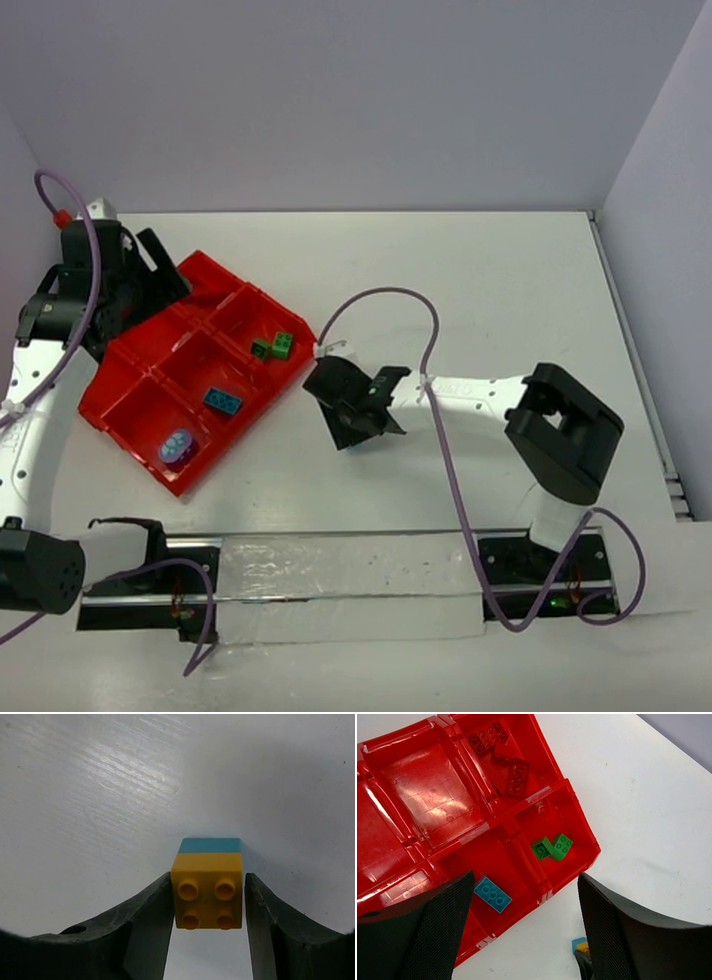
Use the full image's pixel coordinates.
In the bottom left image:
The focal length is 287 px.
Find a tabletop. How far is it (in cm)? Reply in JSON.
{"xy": [309, 758], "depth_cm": 14.1}
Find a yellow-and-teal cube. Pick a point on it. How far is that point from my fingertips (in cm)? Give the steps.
Where the fingertips would meet: at (209, 879), depth ≈ 14.9 cm
Yellow-and-teal cube: at (207, 890), depth ≈ 13.1 cm
Forward = object depth - fingertip depth = 13.1 - 14.9 = -1.8 cm
Right of the fingertips ≈ 0.0 cm
Down from the fingertips ≈ 0.2 cm
Straight-line distance = √(forward² + right² + down²) = √((-1.8)² + 0.0² + 0.2²) = 1.8 cm
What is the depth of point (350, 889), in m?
0.169
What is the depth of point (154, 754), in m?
0.142
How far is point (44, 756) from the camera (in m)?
0.143
